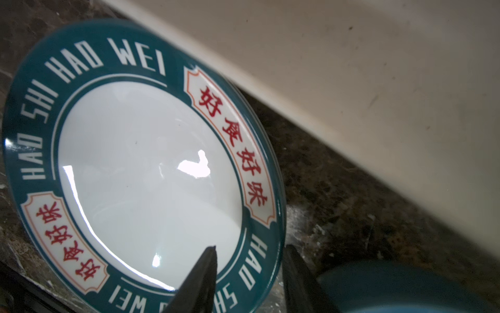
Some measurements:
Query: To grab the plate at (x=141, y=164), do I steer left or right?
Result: Left
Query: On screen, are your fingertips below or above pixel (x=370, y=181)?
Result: Below
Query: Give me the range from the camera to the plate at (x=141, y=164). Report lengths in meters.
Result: 0.124 meters
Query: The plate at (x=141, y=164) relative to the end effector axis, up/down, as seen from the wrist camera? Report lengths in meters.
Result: 0.026 meters up
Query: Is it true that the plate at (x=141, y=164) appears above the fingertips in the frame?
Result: Yes
